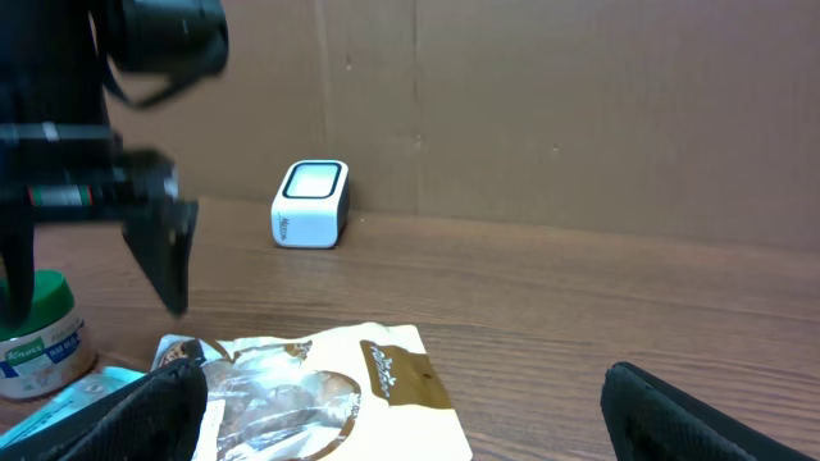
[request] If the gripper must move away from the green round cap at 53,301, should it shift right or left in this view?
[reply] right
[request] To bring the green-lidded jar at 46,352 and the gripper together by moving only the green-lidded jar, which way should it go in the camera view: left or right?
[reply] right
